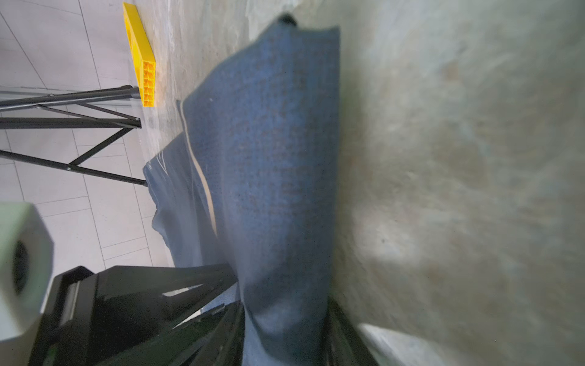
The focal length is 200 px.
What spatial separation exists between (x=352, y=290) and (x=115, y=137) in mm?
638

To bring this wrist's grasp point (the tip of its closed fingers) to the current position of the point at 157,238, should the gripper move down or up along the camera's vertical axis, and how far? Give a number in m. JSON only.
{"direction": "down", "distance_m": 0.117}

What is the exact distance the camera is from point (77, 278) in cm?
13.1

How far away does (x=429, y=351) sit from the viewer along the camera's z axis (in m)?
0.07

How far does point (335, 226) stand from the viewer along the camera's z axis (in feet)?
0.28

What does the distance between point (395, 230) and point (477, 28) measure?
5.0 centimetres

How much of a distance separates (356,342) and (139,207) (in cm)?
87.6

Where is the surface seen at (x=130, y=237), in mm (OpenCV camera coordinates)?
(-549, 159, 726)

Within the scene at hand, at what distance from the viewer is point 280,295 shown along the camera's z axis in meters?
0.09

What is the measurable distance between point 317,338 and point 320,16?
116 millimetres

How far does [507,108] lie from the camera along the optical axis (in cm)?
4.3

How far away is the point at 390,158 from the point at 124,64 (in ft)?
2.63

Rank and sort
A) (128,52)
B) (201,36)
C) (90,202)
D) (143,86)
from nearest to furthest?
(201,36) < (143,86) < (128,52) < (90,202)

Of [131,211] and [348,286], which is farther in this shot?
[131,211]

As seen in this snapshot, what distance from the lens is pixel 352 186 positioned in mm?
76

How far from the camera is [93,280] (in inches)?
5.14

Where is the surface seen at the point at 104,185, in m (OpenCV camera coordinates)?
(-0.618, -0.012, 0.701)

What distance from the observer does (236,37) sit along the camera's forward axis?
118 mm

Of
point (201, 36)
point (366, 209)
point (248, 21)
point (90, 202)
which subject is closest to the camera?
point (366, 209)

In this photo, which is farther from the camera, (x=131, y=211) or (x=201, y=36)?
(x=131, y=211)

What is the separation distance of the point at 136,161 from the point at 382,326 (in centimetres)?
90.2

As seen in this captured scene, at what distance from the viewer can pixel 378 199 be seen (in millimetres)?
68

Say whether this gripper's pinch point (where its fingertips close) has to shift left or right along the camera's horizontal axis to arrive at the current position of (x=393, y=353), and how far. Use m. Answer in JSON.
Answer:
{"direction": "right", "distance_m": 0.040}

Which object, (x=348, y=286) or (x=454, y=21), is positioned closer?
(x=454, y=21)

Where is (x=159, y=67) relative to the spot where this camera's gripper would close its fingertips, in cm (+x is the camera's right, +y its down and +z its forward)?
(-17.4, -20.7, 18.7)

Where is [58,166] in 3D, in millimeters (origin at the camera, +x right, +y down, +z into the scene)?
(-517, -48, 465)

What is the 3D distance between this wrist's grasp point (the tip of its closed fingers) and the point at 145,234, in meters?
0.83
